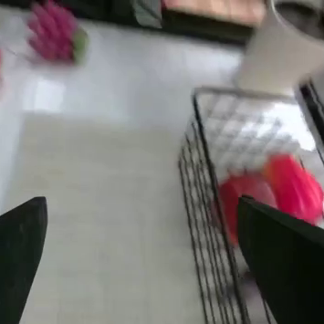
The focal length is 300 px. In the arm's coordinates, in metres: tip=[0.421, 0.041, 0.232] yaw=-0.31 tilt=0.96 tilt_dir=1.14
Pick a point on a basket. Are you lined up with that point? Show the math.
Basket: pixel (245, 129)
Going straight down, the gripper lands at: (91, 307)
Error right in the picture ≈ 0.229 m
Error up in the picture ≈ 0.261 m
Picture right, in the arm's axes = (cos(yaw), sin(yaw)) = (cos(-0.31), sin(-0.31)) = (0.952, -0.305)
Picture up, in the arm's axes = (-sin(yaw), cos(yaw)) = (0.305, 0.952)
Move = error right · picture right + error up · picture up = 0.229 · (0.952, -0.305) + 0.261 · (0.305, 0.952) = (0.298, 0.179) m
Target = tip + move = (0.421, 0.041) + (0.298, 0.179) = (0.719, 0.220) m
Distance to move = √(0.298² + 0.179²) = 0.348 m
Lined up (within 0.02 m)? 0.348 ≥ 0.02, so no
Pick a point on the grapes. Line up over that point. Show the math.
Grapes: pixel (50, 30)
Going straight down, the gripper lands at: (91, 307)
Error right in the picture ≈ -0.085 m
Error up in the picture ≈ 0.354 m
Picture right, in the arm's axes = (cos(yaw), sin(yaw)) = (cos(-0.31), sin(-0.31)) = (0.952, -0.305)
Picture up, in the arm's axes = (-sin(yaw), cos(yaw)) = (0.305, 0.952)
Move = error right · picture right + error up · picture up = -0.085 · (0.952, -0.305) + 0.354 · (0.305, 0.952) = (0.027, 0.363) m
Target = tip + move = (0.421, 0.041) + (0.027, 0.363) = (0.448, 0.404) m
Distance to move = √(0.027² + 0.363²) = 0.364 m
Already lined up (within 0.02 m)? 0.364 ≥ 0.02, so no
